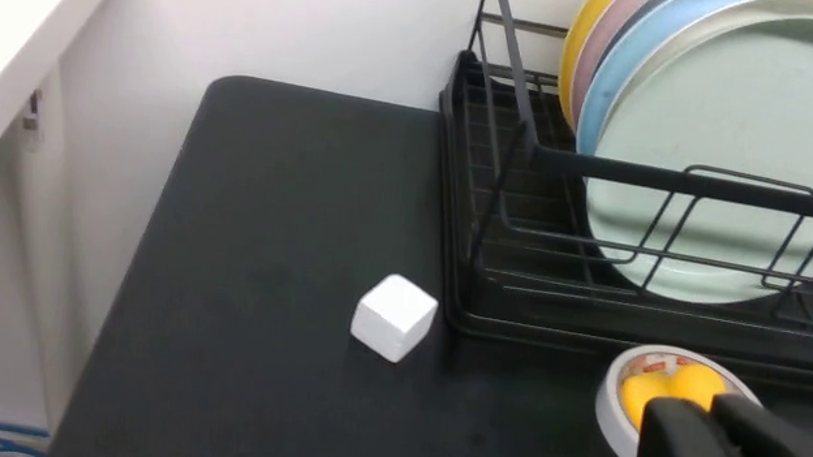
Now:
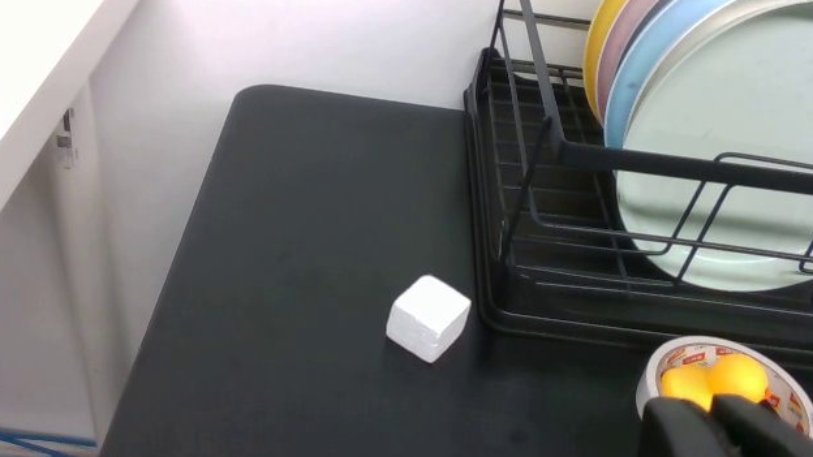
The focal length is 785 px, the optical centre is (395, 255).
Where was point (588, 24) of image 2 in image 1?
[565, 31]
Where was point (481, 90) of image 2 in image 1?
[457, 92]
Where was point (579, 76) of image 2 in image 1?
[554, 83]
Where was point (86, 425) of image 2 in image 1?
[40, 415]
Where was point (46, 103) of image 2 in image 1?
[12, 82]
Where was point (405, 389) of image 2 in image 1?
[368, 388]
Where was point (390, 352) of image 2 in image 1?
[354, 350]
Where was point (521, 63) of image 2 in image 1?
[498, 67]
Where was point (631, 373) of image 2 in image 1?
[592, 379]
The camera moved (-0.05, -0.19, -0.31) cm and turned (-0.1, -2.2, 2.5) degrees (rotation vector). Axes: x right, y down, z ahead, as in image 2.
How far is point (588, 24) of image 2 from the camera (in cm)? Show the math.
Same point in image 1: (565, 31)
Lens distortion: small
With the camera's turn undone = (565, 31) rotated by (0.1, 2.2, -2.5) degrees = (587, 20)
Parallax in y = 20 - 24 = -4 px, too small to triangulate
Depth ≈ 71.4 cm
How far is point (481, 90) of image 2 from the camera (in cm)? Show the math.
Same point in image 1: (457, 92)
Lens distortion: small
With the camera's turn undone = (457, 92) rotated by (0.1, 2.2, -2.5) degrees = (480, 87)
Parallax in y = 87 - 90 = -3 px, too small to triangulate
Depth ≈ 69.9 cm
